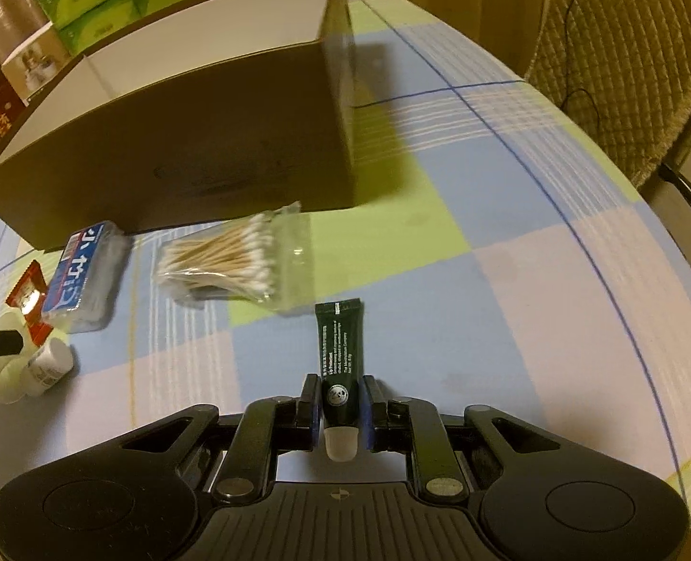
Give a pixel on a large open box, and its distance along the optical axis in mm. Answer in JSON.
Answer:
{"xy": [188, 160], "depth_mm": 188}

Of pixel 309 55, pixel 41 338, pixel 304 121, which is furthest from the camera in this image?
pixel 41 338

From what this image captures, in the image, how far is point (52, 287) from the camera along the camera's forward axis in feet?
0.670

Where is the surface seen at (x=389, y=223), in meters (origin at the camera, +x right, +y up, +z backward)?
(0.027, 0.036, -0.218)

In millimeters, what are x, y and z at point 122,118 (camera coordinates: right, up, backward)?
(-121, 91, -153)

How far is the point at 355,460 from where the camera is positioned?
0.148m

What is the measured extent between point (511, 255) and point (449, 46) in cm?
29.1

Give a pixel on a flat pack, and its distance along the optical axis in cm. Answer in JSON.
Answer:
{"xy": [80, 274], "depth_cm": 20.4}

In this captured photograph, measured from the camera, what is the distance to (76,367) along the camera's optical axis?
0.199 m

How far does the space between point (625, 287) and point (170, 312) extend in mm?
287

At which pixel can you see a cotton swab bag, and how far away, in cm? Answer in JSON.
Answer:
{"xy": [231, 264], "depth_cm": 19.7}

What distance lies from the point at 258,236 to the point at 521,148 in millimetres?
204

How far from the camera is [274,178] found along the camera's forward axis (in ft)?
0.674

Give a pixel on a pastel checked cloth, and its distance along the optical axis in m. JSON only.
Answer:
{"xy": [507, 236], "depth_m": 0.201}

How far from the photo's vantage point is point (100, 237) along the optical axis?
0.222m

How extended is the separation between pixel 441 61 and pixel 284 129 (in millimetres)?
247

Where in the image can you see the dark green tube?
[339,350]

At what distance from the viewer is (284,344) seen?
0.187 m

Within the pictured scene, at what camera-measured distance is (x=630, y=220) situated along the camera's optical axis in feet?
0.631

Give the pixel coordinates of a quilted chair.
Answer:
(627, 64)

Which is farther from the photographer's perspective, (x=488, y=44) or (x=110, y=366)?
(x=488, y=44)

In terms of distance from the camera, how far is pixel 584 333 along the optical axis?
0.533 feet
